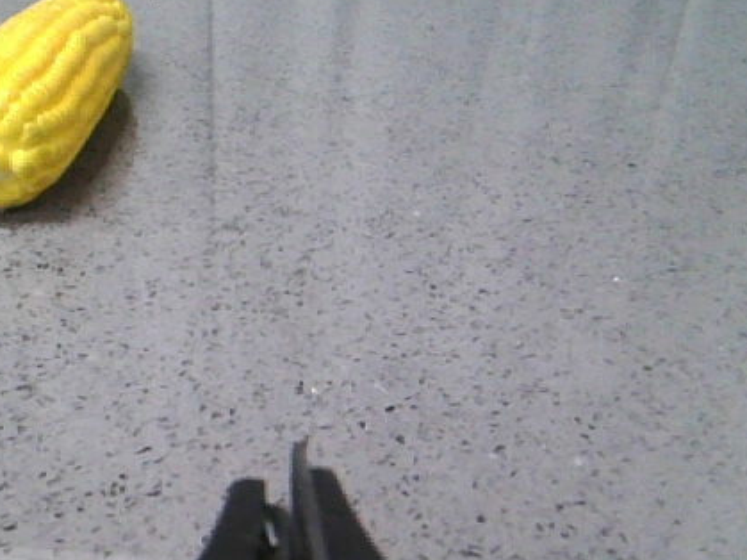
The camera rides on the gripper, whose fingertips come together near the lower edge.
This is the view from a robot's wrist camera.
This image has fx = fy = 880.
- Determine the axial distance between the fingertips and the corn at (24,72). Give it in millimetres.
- About 197 mm.
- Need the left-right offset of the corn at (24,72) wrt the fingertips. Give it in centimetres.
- Left: 8.4 cm.
